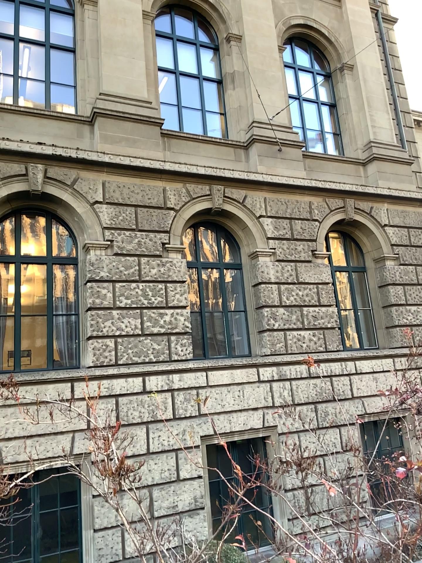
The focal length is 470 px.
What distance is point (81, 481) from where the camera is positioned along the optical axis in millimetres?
1898

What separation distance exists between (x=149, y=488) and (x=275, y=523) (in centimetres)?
54

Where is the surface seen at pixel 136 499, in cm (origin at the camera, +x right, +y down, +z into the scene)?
(-31, 93, 194)

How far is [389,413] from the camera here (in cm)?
287

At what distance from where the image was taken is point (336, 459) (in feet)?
8.38

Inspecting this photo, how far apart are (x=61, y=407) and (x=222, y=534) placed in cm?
86

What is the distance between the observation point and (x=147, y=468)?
6.54ft

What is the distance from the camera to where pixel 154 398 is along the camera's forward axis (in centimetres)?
208

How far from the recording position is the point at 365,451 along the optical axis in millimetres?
2605

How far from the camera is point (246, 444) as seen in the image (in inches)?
116

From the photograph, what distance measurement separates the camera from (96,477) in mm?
1652

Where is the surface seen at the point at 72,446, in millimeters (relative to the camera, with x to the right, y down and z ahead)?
(-569, 708, 1929)

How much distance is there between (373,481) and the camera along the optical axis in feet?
7.87

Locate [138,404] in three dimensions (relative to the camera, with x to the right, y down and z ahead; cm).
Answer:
(-31, 56, 203)
